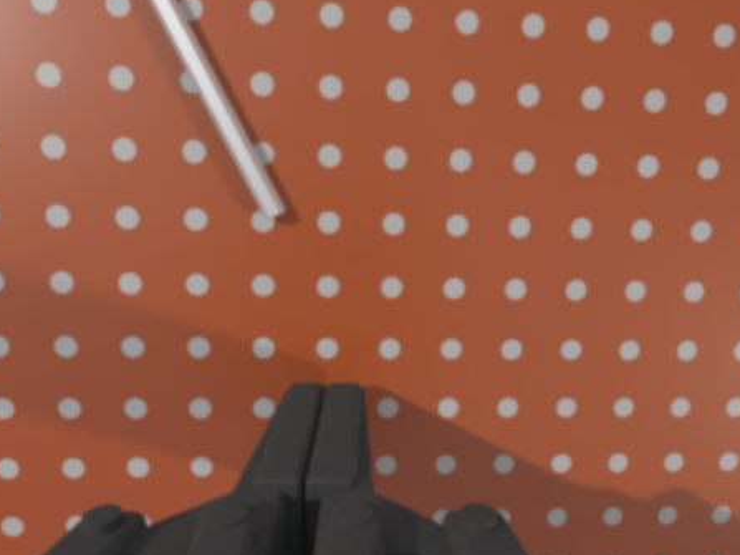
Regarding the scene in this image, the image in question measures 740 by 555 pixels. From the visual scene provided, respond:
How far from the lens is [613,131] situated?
0.118 metres

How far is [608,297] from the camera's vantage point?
124 mm

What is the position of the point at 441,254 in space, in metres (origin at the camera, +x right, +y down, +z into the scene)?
(0.015, -0.005, 0.120)

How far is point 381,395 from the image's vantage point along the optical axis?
12.5 centimetres

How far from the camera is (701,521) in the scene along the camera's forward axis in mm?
134

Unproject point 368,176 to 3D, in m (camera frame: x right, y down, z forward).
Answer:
(0.000, -0.020, 0.117)

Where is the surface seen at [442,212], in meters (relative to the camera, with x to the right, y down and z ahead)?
(0.015, -0.013, 0.119)

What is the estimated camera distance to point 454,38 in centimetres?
11.4

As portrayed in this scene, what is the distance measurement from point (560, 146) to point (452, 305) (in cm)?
3.9

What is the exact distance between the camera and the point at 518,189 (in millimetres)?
119

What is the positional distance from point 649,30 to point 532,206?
1.63 inches

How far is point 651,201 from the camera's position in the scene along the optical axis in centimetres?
12.1

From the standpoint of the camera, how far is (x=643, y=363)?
12.7 cm

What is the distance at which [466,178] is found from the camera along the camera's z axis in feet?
0.388
